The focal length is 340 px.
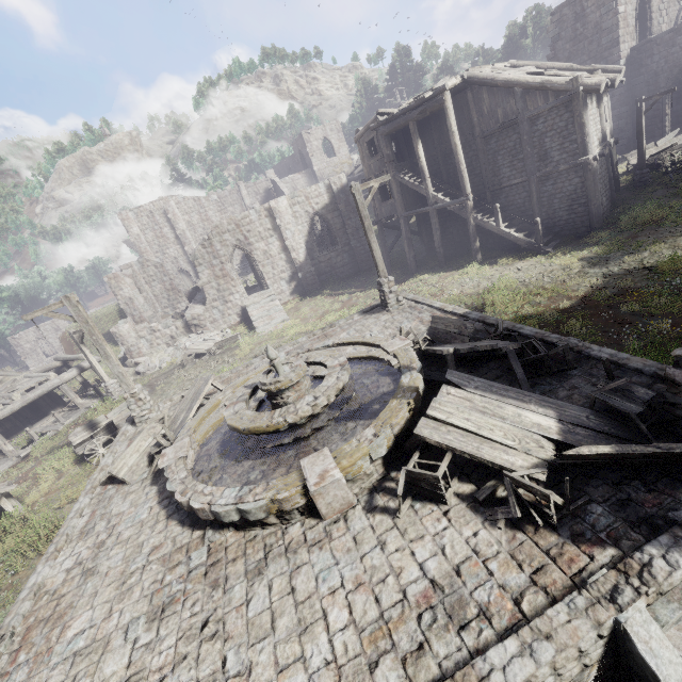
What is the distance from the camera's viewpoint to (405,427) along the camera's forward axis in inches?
241

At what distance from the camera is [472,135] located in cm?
1931

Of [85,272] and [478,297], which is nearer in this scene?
[478,297]

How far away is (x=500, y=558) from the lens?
411 centimetres

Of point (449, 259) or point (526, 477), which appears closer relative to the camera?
point (526, 477)

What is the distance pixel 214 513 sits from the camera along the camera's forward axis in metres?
5.67

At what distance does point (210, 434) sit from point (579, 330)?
427 inches

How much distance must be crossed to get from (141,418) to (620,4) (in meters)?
36.5

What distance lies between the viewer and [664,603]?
3352 mm

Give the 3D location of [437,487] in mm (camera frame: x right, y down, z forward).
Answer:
(1386, 2106, 4902)

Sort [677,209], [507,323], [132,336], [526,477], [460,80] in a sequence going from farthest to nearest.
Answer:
[132,336], [460,80], [677,209], [507,323], [526,477]

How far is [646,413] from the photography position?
5191 millimetres

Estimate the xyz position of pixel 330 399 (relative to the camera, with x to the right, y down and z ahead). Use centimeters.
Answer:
(-21, 119, 696)

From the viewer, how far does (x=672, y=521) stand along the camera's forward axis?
3.83 m

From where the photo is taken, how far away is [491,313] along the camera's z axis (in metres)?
13.4

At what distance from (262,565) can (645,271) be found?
603 inches

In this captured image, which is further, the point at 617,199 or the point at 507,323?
the point at 617,199

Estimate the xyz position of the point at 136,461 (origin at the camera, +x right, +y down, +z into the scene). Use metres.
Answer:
(-5.40, 3.20, 9.02)

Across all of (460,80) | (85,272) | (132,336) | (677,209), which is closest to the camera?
(677,209)

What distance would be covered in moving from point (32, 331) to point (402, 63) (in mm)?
75237

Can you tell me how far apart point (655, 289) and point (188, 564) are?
1468 centimetres

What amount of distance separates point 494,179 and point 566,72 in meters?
5.54

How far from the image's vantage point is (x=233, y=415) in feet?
24.9
